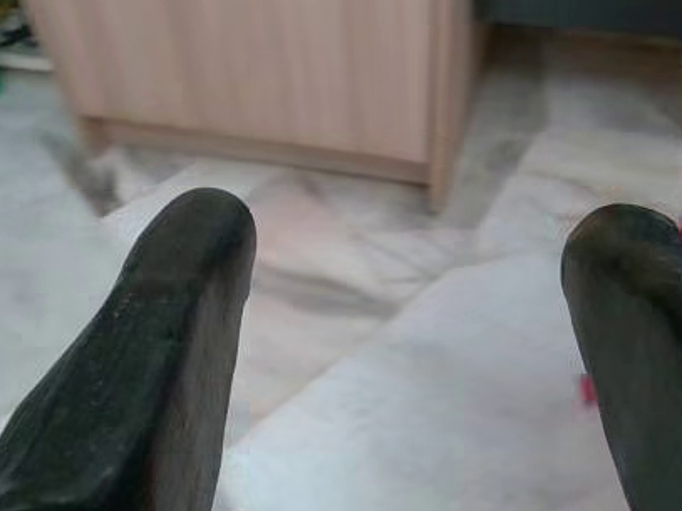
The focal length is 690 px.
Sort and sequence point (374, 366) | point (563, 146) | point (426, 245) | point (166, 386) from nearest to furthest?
point (166, 386) < point (374, 366) < point (426, 245) < point (563, 146)

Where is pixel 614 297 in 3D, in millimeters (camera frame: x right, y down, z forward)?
(36, 5, 88)

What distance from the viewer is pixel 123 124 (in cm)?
101.4

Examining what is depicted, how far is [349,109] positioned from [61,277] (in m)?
0.43

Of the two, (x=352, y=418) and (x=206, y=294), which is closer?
(x=206, y=294)

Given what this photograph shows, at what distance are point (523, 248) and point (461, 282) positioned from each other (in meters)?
0.10

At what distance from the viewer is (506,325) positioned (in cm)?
79.7

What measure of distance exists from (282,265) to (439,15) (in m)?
0.37

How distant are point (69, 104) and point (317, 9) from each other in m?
0.44

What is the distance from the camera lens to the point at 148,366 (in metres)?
0.06

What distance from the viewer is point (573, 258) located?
0.10 meters

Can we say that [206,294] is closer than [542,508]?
Yes

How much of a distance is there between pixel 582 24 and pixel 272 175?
18.83 inches

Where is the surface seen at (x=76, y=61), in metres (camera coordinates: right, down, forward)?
(-0.365, -0.268, 0.922)

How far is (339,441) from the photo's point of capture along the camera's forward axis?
71.0cm

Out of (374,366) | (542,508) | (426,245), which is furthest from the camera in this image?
(426,245)

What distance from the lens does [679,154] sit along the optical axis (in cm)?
98.3

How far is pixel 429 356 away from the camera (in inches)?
30.60

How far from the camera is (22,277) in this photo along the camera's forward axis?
887 millimetres

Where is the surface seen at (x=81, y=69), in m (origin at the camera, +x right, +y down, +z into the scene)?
(-0.360, -0.259, 0.930)

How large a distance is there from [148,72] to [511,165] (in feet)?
1.75

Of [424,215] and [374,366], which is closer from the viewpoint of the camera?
[374,366]

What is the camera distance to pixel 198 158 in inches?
40.96
